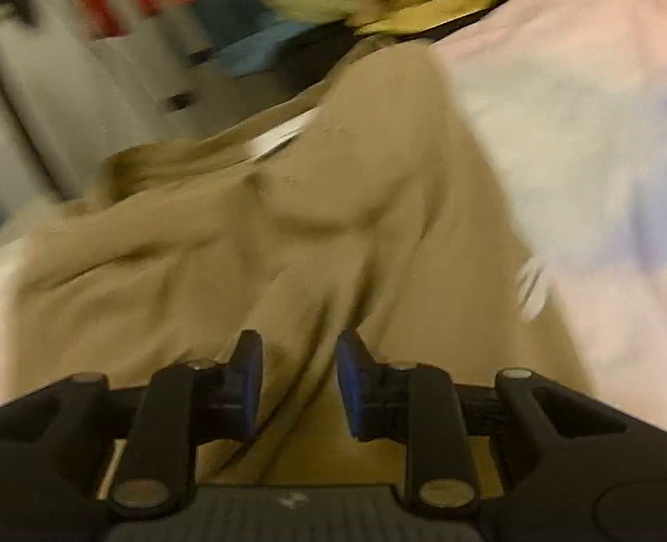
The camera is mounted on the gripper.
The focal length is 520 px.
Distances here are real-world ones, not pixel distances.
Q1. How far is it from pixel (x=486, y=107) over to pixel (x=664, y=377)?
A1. 18.7 cm.

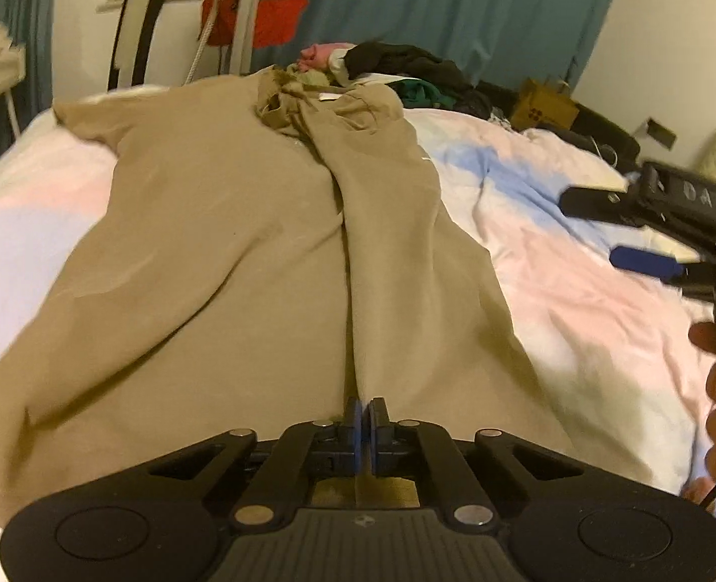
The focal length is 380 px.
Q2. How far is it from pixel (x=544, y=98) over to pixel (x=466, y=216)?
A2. 147.1 cm.

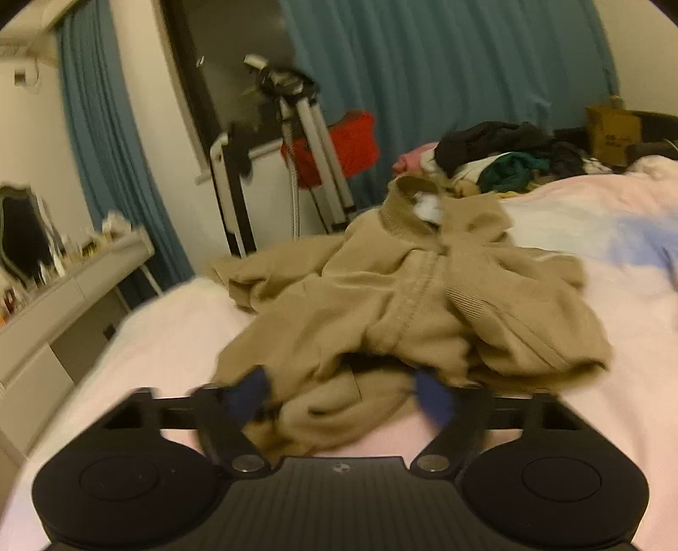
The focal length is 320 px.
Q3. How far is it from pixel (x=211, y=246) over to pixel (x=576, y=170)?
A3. 168.0 cm.

